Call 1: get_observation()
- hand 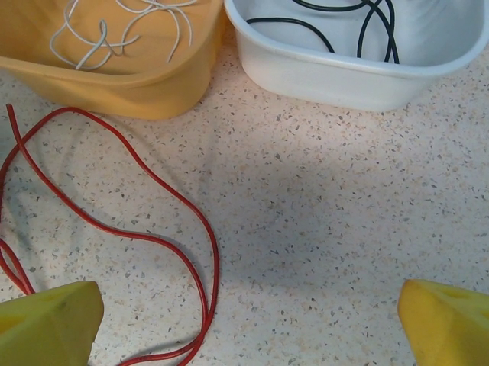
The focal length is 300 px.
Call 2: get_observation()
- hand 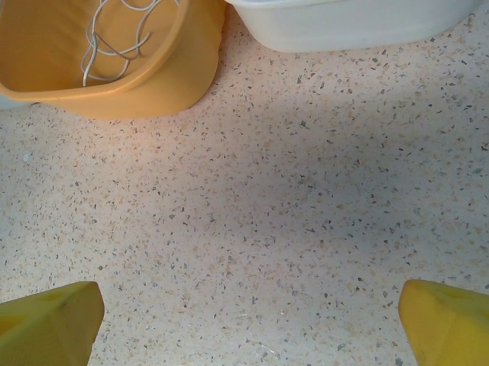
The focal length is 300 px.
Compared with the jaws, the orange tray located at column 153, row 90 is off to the left.
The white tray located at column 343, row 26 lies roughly 14.7 cm from the fingertips.
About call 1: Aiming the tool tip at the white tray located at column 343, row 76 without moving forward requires 5.8 cm to the right and 5.2 cm up.
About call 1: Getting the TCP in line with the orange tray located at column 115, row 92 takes 7.7 cm to the left and 4.5 cm up.
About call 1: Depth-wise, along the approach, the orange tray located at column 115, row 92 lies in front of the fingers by 10.8 cm.
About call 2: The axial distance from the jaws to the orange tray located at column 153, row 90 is 11.4 cm.
